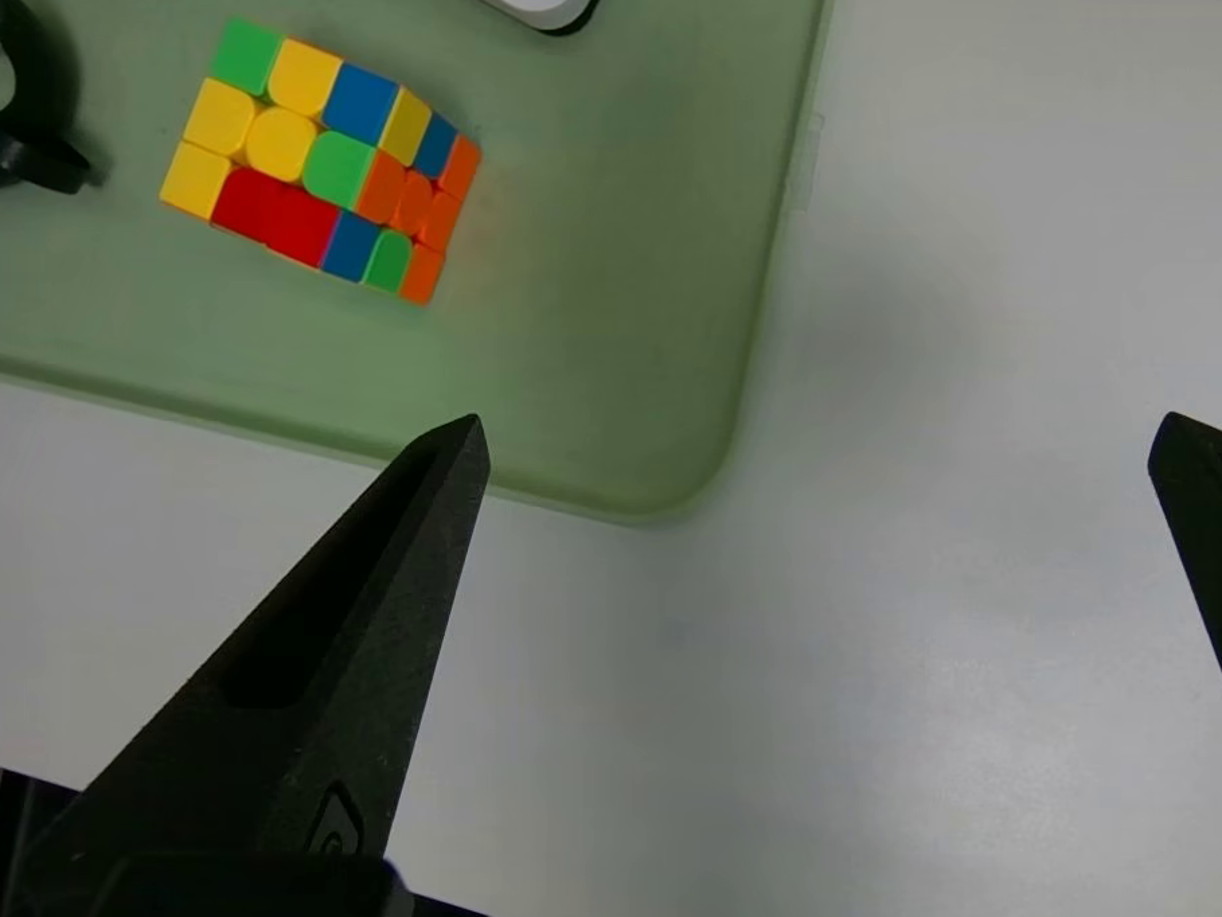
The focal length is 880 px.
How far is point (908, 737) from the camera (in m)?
0.274
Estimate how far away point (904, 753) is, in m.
0.274
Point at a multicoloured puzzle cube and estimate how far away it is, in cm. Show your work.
Location: (324, 167)
Edge pixels: (288, 257), (366, 70)
Size in pixels = sqrt((366 - 288)**2 + (257 - 70)**2) = 203 px
Actual size ~ 5.4 cm
Distance from the camera = focal length * actual size / size in pixels = 880 * 5.4 / 203 = 23.4 cm
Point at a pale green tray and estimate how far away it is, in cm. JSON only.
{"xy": [85, 295], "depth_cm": 30.6}
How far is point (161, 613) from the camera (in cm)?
30.6
